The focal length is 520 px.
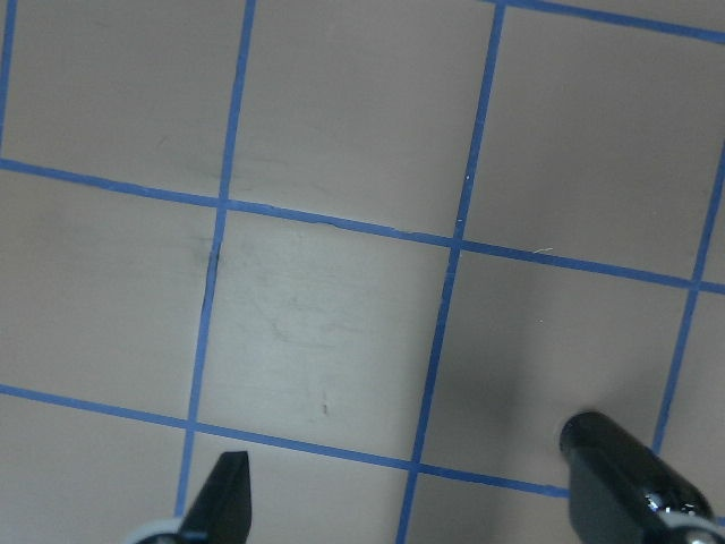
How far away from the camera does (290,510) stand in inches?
22.47

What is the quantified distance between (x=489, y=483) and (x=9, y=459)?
53.2 cm

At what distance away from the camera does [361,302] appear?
1.791ft

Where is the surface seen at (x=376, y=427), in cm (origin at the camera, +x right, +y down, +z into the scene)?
(1.0, 16.7, 55.7)

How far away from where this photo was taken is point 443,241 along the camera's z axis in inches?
21.09

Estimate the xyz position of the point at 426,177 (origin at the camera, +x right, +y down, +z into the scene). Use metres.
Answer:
(0.060, -0.095, 0.531)

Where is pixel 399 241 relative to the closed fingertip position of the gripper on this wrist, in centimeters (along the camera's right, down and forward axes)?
(2.1, -8.8, 37.8)

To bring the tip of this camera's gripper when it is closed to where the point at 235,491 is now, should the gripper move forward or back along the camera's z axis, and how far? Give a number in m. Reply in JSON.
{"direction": "back", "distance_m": 0.030}

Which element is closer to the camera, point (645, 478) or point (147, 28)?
point (645, 478)

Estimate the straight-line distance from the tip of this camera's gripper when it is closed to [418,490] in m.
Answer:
0.44

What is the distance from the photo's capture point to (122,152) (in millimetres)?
546

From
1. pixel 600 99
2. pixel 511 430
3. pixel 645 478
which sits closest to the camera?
pixel 645 478

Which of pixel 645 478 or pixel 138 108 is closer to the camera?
pixel 645 478

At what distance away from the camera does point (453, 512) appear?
1.838 feet

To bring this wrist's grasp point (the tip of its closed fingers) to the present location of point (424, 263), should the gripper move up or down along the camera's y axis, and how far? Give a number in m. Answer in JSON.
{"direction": "up", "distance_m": 0.066}

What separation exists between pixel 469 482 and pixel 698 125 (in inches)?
16.87

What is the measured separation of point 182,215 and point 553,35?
414mm

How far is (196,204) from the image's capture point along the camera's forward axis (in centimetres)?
54.7

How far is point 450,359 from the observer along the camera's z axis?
1.792 ft

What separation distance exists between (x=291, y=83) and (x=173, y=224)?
19.1cm

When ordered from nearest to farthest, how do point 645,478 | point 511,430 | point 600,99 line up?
point 645,478, point 600,99, point 511,430

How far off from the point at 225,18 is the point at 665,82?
440mm

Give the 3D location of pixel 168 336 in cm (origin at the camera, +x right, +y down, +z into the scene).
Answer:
(-21.3, 7.0, 56.1)

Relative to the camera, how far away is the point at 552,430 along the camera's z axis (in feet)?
1.79

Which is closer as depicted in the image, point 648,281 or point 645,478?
point 645,478

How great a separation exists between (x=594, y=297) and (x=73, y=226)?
0.55 metres

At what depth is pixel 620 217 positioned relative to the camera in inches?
20.63
